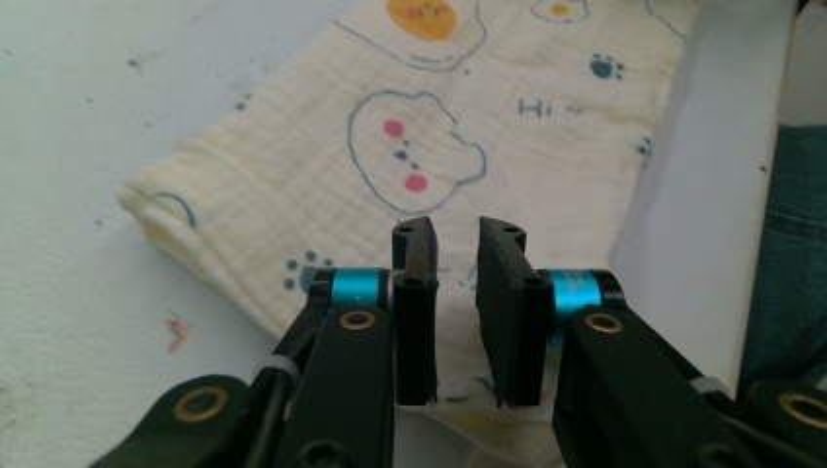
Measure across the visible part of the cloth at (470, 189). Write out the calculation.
True size ~ 14.4 cm
Edge pixels: (230, 115), (615, 235)
Apparent size = sqrt((615 - 230)**2 + (235 - 115)**2) = 403 px
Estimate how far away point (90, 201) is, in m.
0.150
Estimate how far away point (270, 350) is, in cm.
12.0
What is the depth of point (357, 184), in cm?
15.1
